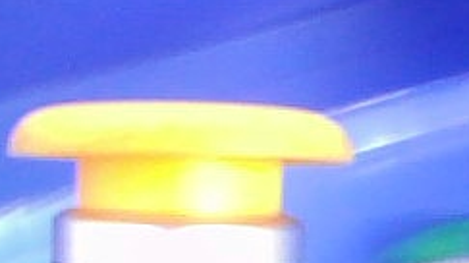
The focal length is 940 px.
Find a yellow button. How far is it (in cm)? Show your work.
Location: (199, 161)
Opposite edges: (181, 103), (181, 217)
Span in pixels = 217 − 103 = 114 px
Actual span ≈ 1.2 cm
Depth = focal length × actual span / span in pixels = 940 × 1.2 / 114 = 9.9 cm
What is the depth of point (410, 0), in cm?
39.1
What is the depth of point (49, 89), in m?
0.38
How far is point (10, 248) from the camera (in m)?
0.36
